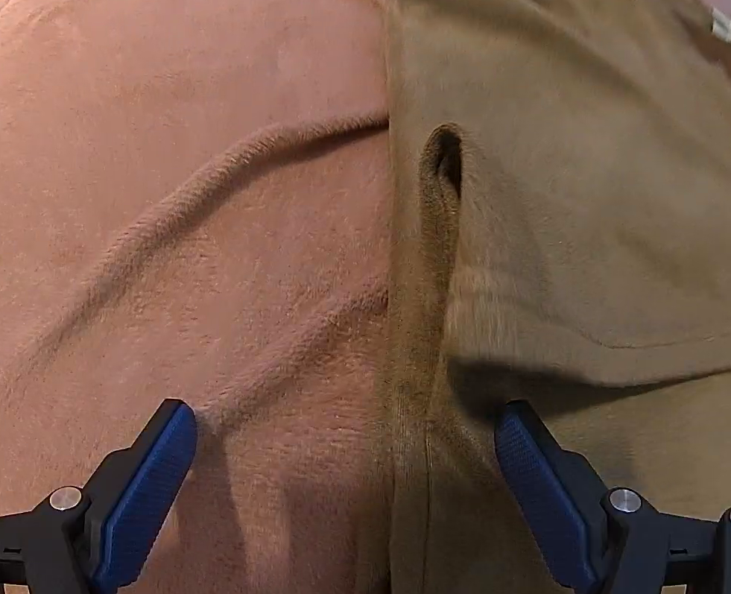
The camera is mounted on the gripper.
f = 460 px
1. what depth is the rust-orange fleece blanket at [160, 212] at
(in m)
About 0.136 m from the camera.
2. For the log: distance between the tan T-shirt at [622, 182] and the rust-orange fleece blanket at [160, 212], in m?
~0.165 m
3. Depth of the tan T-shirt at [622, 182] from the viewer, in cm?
That's 15.1 cm.
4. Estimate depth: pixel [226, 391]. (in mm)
Roughly 122 mm from the viewpoint.
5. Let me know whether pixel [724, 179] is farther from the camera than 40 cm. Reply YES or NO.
NO
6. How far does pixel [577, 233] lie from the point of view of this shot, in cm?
That's 14.1 cm.
